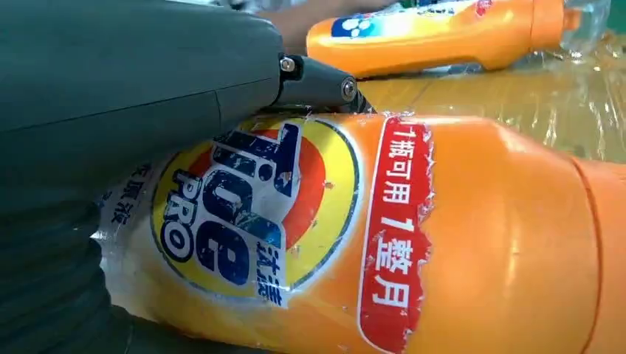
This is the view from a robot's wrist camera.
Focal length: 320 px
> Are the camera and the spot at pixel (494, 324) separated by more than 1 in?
Yes.
